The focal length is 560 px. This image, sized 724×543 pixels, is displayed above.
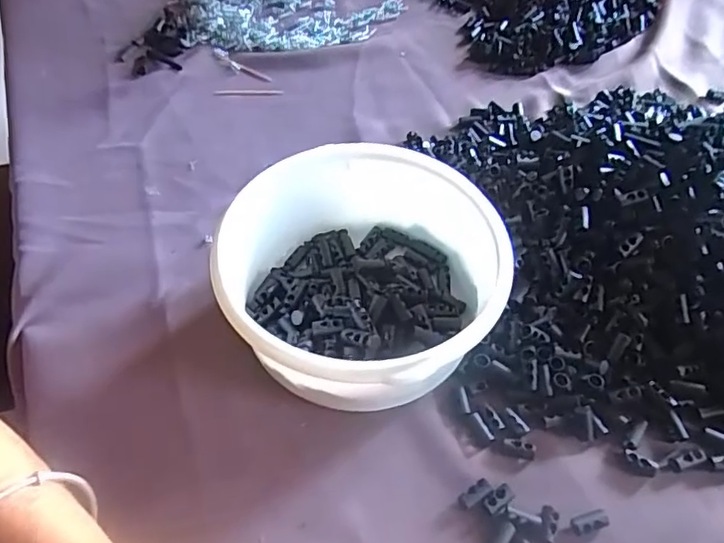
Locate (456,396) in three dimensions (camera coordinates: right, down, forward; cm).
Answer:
(5.6, 7.5, 33.5)

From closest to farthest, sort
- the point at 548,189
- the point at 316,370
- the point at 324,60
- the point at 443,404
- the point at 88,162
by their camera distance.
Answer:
the point at 316,370 → the point at 443,404 → the point at 548,189 → the point at 88,162 → the point at 324,60

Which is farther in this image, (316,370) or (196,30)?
(196,30)

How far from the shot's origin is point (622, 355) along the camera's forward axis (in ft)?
1.125

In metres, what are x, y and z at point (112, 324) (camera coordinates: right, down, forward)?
(-0.161, 0.034, 0.363)

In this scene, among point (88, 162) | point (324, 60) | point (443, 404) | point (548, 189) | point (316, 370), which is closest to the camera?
point (316, 370)

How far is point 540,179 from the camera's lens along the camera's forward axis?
385 millimetres

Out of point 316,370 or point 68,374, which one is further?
point 68,374

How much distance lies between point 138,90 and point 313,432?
0.362 m

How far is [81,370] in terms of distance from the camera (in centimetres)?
34.0

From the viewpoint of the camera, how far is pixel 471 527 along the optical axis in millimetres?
297

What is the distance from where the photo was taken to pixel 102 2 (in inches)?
23.55

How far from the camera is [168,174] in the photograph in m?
0.452

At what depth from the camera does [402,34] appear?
569 millimetres

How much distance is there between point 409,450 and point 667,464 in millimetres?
145

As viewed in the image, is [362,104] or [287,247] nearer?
[287,247]

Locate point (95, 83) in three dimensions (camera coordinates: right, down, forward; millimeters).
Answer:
(-245, -173, 518)

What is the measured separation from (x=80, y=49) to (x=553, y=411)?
539mm

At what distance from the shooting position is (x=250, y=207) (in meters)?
0.349

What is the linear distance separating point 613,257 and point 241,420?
246 mm

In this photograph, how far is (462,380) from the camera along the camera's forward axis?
1.119ft

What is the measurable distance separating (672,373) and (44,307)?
39.6cm

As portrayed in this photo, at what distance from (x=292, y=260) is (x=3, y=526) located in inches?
8.66
